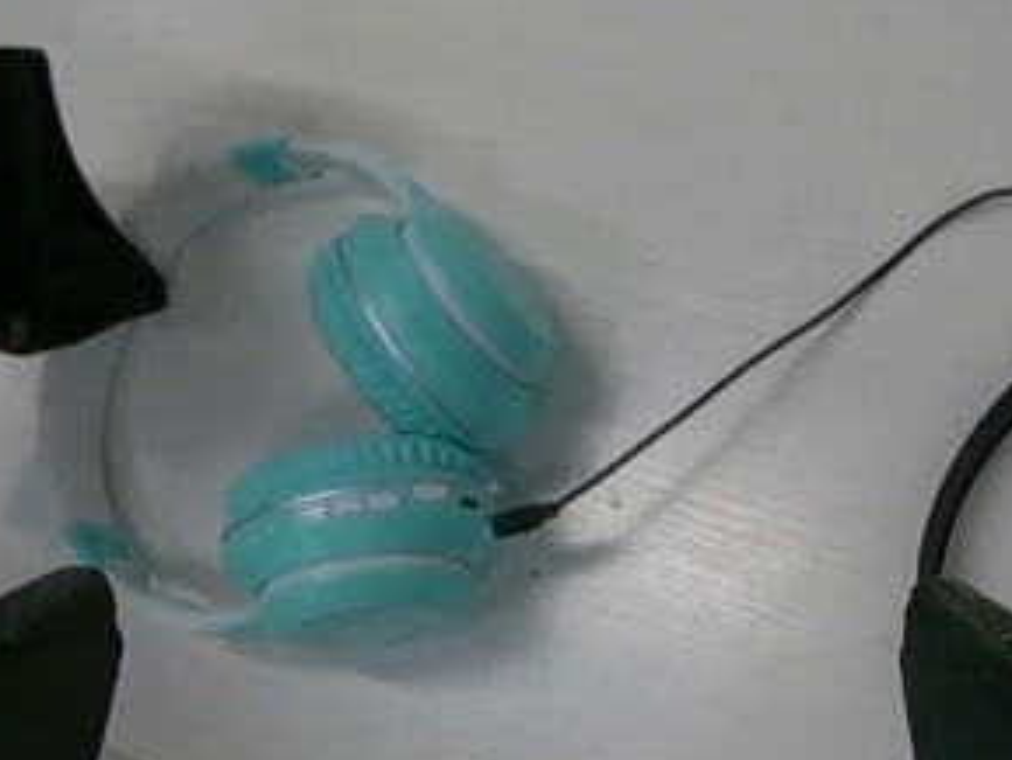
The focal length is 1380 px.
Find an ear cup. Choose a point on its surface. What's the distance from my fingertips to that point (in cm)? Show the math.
Where the fingertips would meet: at (501, 601), depth ≈ 14.9 cm
Ear cup: at (358, 541), depth ≈ 40.7 cm
Ahead = object depth − fingertip depth = 40.7 − 14.9 = 25.8 cm
Right of the fingertips ≈ -5.2 cm
Down from the fingertips ≈ 1.5 cm
Total distance = √(ahead² + right² + down²) = √(25.8² + (-5.2)² + 1.5²) = 26.4 cm
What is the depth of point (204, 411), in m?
0.52
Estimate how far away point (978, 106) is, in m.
0.45
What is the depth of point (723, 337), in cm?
45.9
